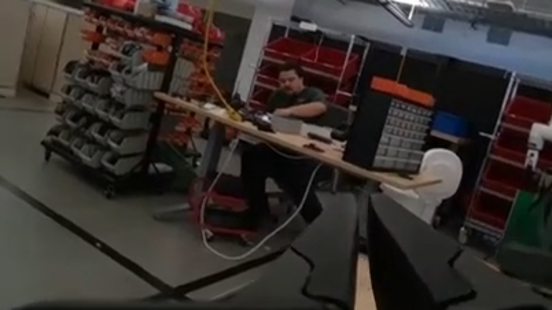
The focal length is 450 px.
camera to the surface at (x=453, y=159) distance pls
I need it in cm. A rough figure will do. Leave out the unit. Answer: 276
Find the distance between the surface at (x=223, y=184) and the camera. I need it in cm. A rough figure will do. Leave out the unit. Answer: 346
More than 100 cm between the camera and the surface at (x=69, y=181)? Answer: yes
